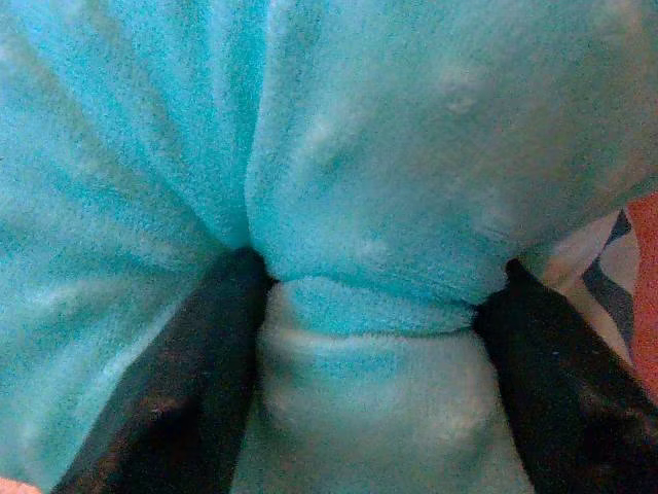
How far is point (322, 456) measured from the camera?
2.94 inches

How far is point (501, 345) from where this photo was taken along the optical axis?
76 millimetres

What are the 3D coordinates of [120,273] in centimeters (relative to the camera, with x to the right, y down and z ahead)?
(-4.3, 0.6, 8.5)

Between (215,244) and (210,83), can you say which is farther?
(215,244)

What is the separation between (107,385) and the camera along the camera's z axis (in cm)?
8.5

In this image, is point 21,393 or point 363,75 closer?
point 363,75

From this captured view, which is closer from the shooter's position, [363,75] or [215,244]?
[363,75]

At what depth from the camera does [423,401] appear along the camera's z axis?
0.234 ft

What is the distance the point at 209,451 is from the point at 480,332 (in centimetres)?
5.3

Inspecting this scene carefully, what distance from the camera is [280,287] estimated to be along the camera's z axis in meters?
0.08

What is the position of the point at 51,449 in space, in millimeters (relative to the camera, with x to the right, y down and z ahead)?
(-58, 43, 88)

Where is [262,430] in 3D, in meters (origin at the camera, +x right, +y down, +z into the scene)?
(-0.013, 0.035, 0.080)

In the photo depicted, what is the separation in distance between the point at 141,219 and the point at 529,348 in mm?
75

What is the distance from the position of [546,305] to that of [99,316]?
86 mm

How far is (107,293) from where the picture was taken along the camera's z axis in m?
0.09

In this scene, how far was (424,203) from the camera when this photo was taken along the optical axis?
0.212 feet

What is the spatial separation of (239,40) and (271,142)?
16mm

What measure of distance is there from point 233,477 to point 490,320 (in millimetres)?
57

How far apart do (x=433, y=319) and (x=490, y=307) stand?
0.01 meters

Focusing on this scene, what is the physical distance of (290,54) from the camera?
0.06 m

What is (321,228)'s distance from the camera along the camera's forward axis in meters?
0.07
